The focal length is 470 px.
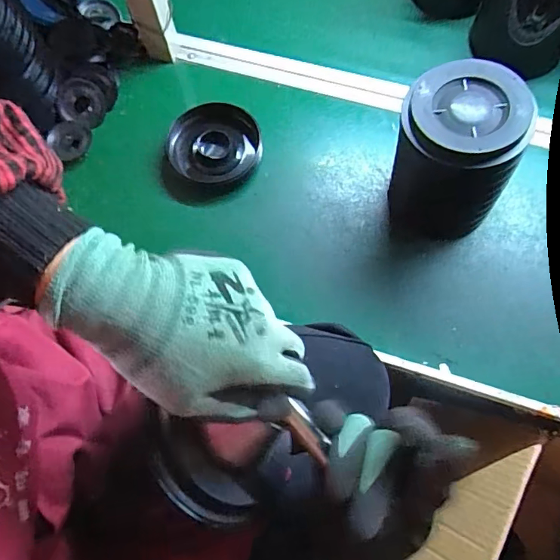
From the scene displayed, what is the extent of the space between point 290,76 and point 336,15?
16.4 centimetres

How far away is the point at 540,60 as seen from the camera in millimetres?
628

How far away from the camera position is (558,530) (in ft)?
2.48

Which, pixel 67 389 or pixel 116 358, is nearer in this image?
pixel 116 358

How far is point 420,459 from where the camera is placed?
0.28 meters

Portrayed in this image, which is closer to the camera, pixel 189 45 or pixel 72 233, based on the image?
pixel 72 233

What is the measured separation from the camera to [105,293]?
23.7 centimetres

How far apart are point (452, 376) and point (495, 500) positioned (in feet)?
0.47

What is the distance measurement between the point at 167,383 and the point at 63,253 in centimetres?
8.6

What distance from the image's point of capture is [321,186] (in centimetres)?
59.4

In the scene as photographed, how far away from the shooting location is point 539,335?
53.3cm

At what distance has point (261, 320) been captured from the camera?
0.27m

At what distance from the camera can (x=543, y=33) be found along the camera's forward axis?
1.983 feet

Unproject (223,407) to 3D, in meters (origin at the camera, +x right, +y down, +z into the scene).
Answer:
(-0.033, 0.074, 0.269)

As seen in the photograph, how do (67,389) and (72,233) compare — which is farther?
(67,389)

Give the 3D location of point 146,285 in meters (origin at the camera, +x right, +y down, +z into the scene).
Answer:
(-0.071, 0.003, 0.248)

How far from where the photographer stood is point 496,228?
566 millimetres

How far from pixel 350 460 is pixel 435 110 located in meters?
0.33

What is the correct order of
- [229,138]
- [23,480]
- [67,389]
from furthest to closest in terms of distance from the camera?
[229,138], [67,389], [23,480]

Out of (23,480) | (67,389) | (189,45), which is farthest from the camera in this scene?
(189,45)

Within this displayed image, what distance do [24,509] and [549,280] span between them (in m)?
0.56

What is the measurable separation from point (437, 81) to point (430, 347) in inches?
11.01

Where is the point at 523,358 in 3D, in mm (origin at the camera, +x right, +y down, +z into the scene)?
(271, 87, 522)
